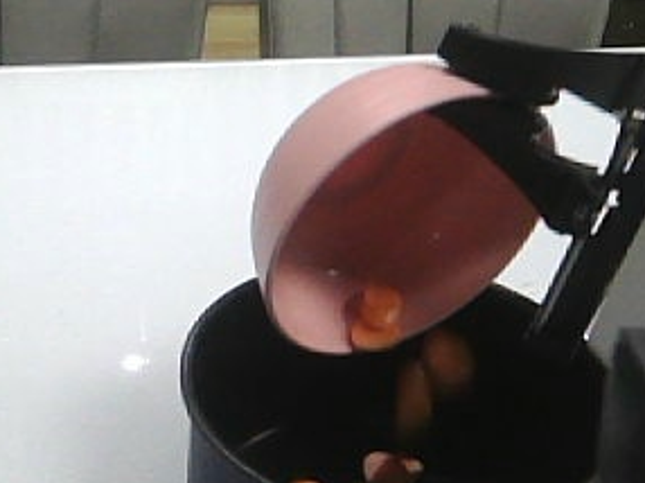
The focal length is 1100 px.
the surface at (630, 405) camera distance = 4.0 in
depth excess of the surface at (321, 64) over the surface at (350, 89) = 22.5 in
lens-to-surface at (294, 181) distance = 15.4 in
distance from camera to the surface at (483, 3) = 56.6 in
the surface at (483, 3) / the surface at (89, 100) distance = 28.7 in
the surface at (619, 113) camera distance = 14.5 in
